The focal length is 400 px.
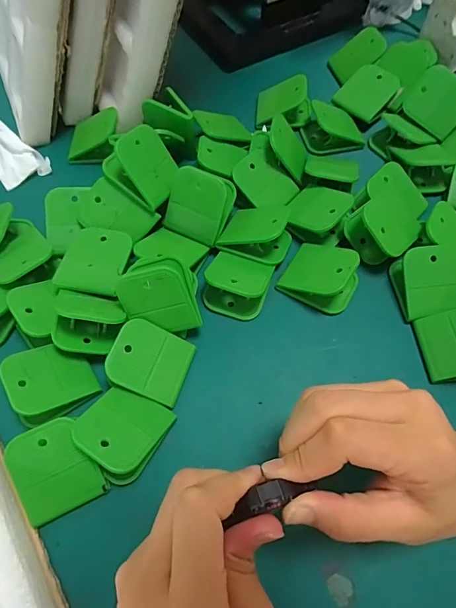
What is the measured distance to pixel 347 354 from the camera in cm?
29.6

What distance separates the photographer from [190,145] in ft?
1.199

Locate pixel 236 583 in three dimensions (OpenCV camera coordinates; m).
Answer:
(0.004, 0.117, 0.166)

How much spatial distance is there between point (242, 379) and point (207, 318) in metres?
0.054

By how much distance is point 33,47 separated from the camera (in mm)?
328

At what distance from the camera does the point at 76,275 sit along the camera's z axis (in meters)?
0.292

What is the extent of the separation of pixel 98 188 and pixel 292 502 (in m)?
0.262

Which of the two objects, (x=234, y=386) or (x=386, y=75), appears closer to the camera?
(x=234, y=386)

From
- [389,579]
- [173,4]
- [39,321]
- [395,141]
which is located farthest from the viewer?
[395,141]

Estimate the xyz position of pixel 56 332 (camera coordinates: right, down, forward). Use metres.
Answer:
(-0.119, 0.020, 0.276)

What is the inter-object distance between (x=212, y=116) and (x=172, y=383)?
25.1 cm

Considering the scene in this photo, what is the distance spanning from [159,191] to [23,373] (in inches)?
6.52

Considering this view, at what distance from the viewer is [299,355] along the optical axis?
0.966 feet

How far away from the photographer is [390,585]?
23.1 cm

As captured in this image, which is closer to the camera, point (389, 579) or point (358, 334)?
point (389, 579)

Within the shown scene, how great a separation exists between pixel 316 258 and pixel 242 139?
0.139m

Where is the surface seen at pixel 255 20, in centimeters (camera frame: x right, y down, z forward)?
(3.1, -32.6, 45.5)

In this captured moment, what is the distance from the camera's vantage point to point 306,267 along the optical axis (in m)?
0.314

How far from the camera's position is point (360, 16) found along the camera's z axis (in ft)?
1.585

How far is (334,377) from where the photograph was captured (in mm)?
287

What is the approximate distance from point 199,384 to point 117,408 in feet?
0.192

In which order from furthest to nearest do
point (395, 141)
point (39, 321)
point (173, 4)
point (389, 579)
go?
point (395, 141) > point (173, 4) > point (39, 321) > point (389, 579)

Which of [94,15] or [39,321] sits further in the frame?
[94,15]
